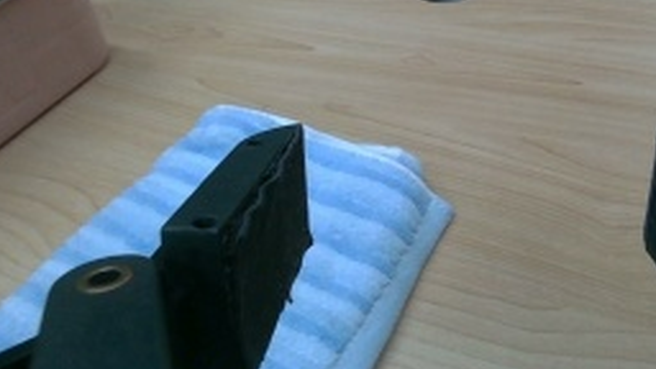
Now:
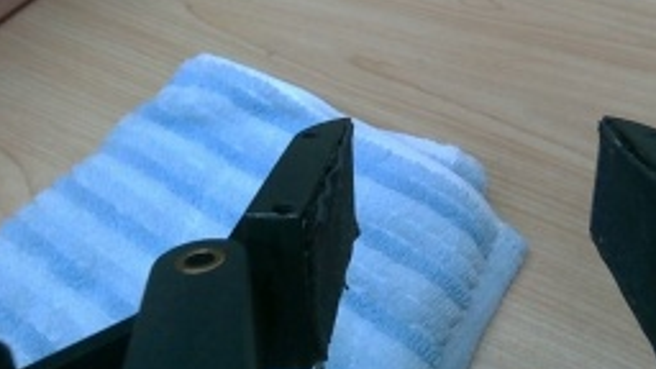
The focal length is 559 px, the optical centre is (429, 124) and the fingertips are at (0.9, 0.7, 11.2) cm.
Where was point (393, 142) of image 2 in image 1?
[354, 146]
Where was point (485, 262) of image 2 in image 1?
[421, 218]
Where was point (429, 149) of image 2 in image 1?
[380, 150]
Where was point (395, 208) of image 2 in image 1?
[359, 186]
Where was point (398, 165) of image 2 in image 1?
[360, 161]
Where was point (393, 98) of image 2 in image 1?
[356, 129]
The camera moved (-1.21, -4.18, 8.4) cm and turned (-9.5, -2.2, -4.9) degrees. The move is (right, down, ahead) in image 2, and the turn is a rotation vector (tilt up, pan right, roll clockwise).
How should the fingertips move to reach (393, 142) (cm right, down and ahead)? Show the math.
Same point in image 1: (354, 146)
Lens distortion: small
With the camera's turn undone = (354, 146) rotated by (9.5, 2.2, 4.9) degrees = (378, 48)
Parallax in y = 48 - 142 = -94 px
Pixels from centre = 48 - 124 = -76 px
Depth = (focal length · move down - pixels from centre · move ahead) / parallax = (559 · (-4.18) - (-76) · 8.4) / (-94) = (-2336.62 - (-638.4)) / (-94) = -1698.22 / (-94) = 18.1 cm
Right of the camera = (x - centre x) · depth / focal length = (393 - 429) · 18.1 / 559 = -1.2 cm
Down from the camera = (y - centre y) · depth / focal length = (142 - 124) · 18.1 / 559 = 0.6 cm
Offset = (right, down, depth) - fingertips = (-1.2, 0.6, 18.1) - (0.9, 0.7, 11.2) = (-2.1, -0.1, 6.9) cm
Between the fingers? no
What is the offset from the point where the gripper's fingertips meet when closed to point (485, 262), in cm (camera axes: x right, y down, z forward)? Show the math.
Same point in image 1: (421, 218)
Lens distortion: small
With the camera's turn undone = (421, 218) rotated by (9.5, 2.2, 4.9) degrees = (438, 124)
Parallax in y = 124 - 262 = -138 px
Pixels from centre = 124 - 124 = 0 px
Depth = (focal length · move down - pixels from centre · move ahead) / parallax = (559 · (-4.18) - 0 · 8.4) / (-138) = (-2336.62 - 0) / (-138) = -2336.62 / (-138) = 16.9 cm
Right of the camera = (x - centre x) · depth / focal length = (485 - 429) · 16.9 / 559 = 1.7 cm
Down from the camera = (y - centre y) · depth / focal length = (262 - 124) · 16.9 / 559 = 4.2 cm
Offset = (right, down, depth) - fingertips = (1.7, 4.2, 16.9) - (0.9, 0.7, 11.2) = (0.8, 3.5, 5.7) cm
Between the fingers? no
